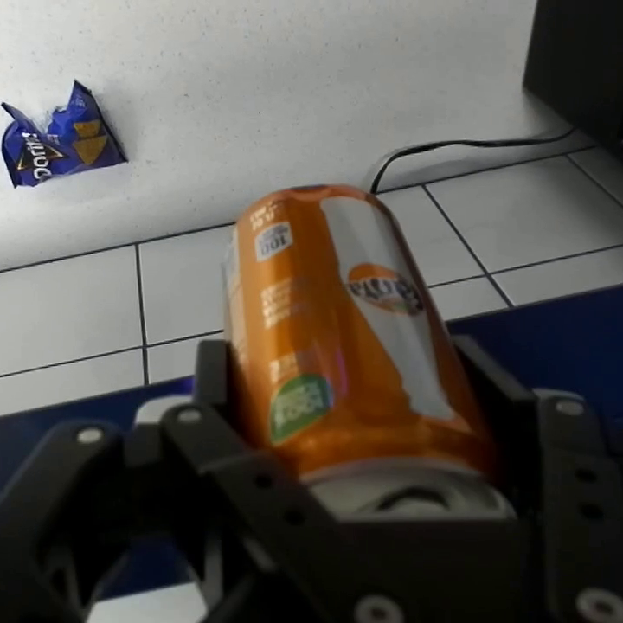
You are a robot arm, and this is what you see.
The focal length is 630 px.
The can @ (356, 401) less wide than 9.2cm?
1: No 2: Yes
2
Estimate depth: the can @ (356, 401).
1: 23.9cm 2: 12.3cm 3: 46.6cm
2
